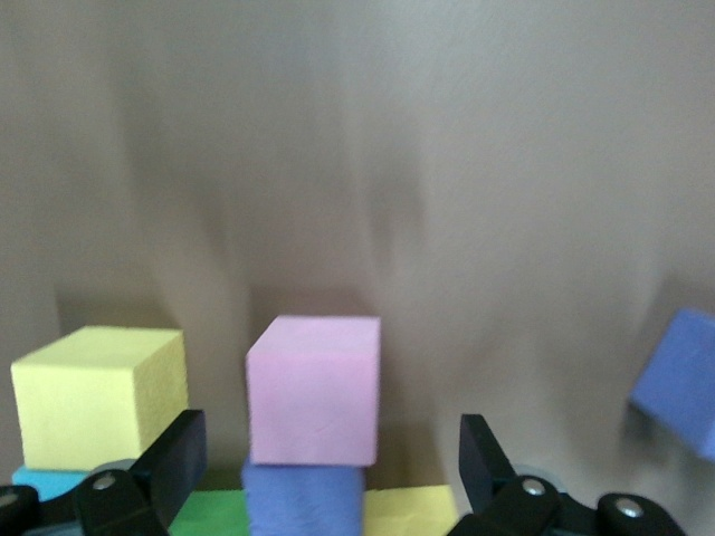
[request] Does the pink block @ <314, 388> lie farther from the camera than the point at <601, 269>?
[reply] no
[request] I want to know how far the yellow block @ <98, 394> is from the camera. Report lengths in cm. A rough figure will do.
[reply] about 22 centimeters
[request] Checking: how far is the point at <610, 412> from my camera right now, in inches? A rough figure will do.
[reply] about 11 inches
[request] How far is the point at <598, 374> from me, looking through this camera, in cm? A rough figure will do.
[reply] about 26 centimeters
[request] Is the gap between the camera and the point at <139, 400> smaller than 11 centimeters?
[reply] no
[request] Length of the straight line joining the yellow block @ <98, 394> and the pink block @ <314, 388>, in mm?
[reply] about 110 millimeters
